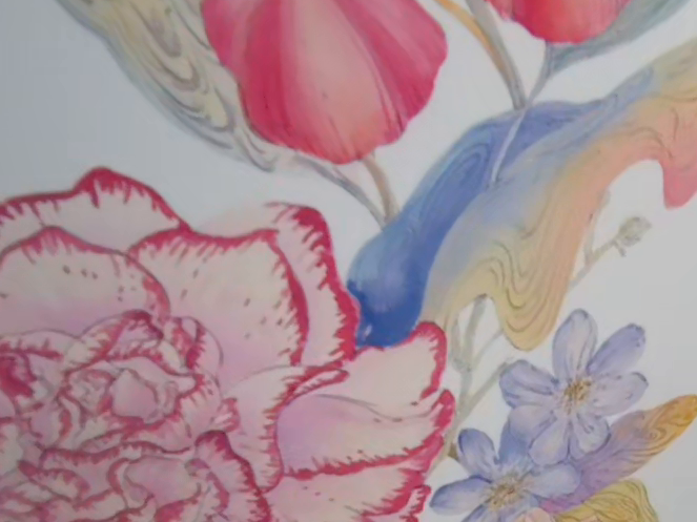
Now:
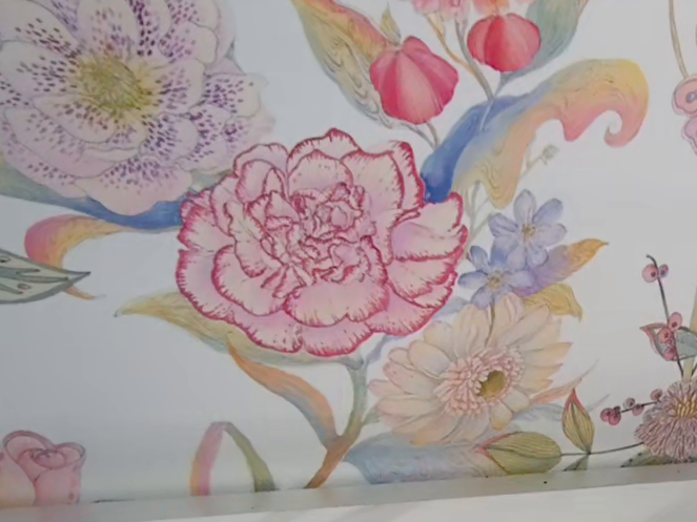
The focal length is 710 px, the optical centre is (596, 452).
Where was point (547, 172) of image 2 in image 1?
[623, 272]
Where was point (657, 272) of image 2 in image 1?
out of view
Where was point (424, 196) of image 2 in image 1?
[357, 335]
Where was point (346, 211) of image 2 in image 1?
[153, 381]
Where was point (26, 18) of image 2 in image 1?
out of view
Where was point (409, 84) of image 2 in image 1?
[318, 56]
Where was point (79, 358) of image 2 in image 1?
out of view
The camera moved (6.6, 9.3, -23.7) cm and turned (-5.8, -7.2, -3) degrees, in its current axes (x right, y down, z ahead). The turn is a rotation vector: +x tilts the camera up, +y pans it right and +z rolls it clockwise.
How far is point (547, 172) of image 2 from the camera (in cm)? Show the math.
Same point in image 1: (623, 272)
Lens distortion: small, but non-square pixels can throw off triangulation
Depth by eye ≈ 43.2 cm
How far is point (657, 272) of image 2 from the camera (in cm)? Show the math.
Same point in image 1: out of view, so can't triangulate
Depth by eye ≈ 50.4 cm
